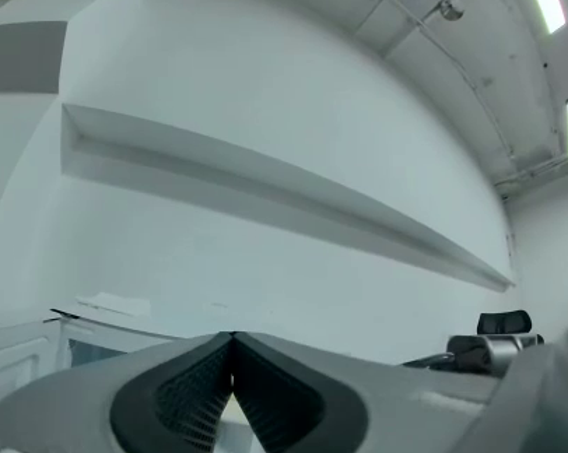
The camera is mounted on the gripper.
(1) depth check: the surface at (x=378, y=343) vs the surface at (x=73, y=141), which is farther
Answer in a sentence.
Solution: Given the surface at (x=378, y=343) and the surface at (x=73, y=141), the farther one from the lens is the surface at (x=378, y=343).
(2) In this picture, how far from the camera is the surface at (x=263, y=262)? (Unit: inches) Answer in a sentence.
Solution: The estimated depth of the surface at (x=263, y=262) from the camera is 27 in.
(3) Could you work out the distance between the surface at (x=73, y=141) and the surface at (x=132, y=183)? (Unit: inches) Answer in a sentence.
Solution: From the surface at (x=73, y=141) to the surface at (x=132, y=183) it is 10 in.
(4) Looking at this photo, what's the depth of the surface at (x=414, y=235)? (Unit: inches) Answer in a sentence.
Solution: In this image, the depth of the surface at (x=414, y=235) is roughly 45 in.
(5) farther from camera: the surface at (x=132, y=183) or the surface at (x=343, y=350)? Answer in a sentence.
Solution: Comparing how far the surface at (x=132, y=183) and the surface at (x=343, y=350) are from the camera, the farther is the surface at (x=343, y=350).
